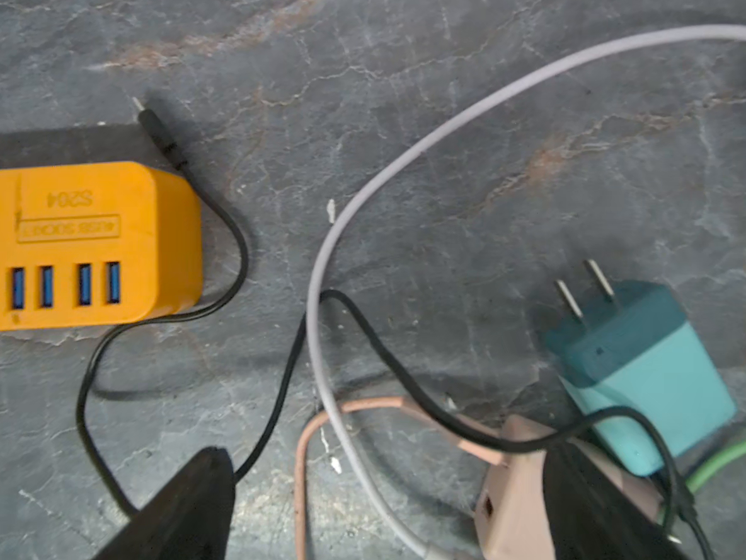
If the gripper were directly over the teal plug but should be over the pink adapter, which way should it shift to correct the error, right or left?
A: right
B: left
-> B
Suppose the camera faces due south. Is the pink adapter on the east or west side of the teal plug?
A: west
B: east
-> B
